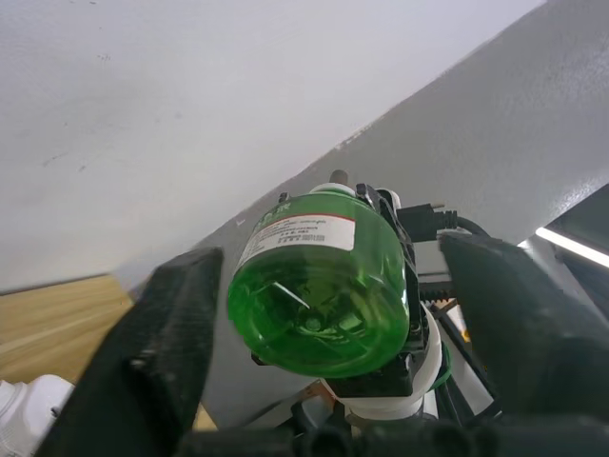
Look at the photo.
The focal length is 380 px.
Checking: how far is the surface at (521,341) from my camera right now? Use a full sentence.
The range from the camera to the surface at (521,341) is 70 mm.
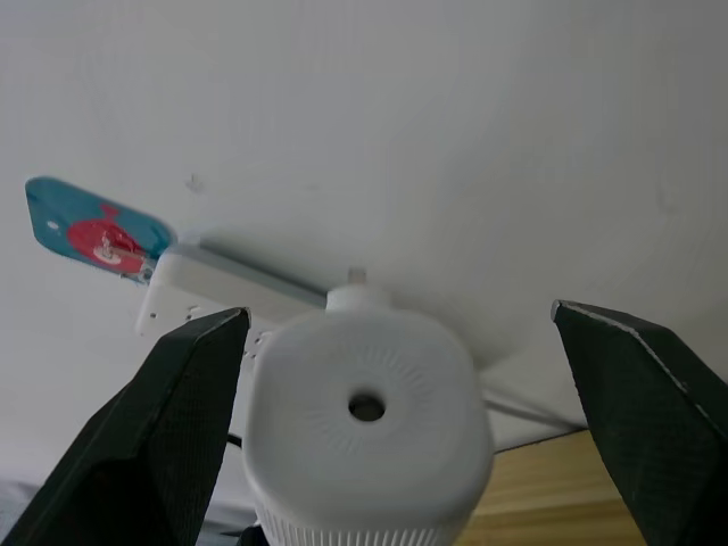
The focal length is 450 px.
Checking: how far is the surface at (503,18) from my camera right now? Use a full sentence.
The range from the camera to the surface at (503,18) is 138 mm.
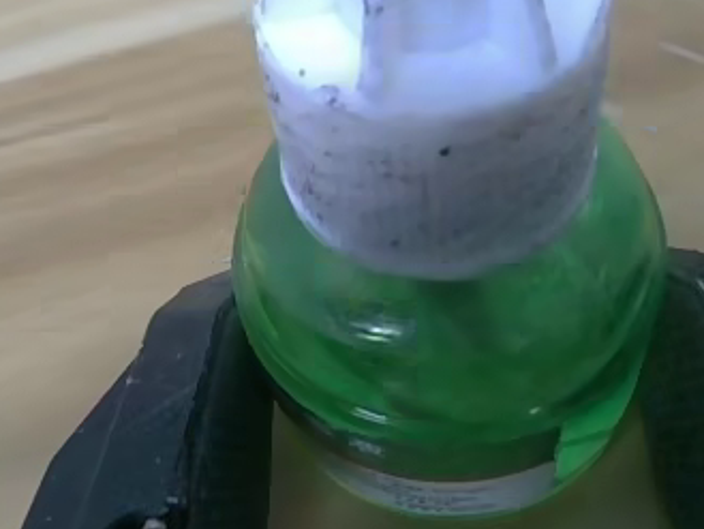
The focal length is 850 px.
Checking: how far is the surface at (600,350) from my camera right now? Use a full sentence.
The range from the camera to the surface at (600,350) is 72 mm.
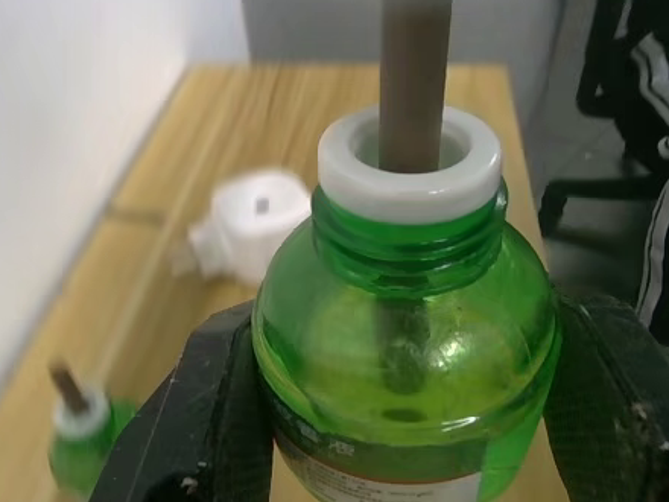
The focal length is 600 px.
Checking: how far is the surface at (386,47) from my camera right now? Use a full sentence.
The range from the camera to the surface at (386,47) is 65 mm.
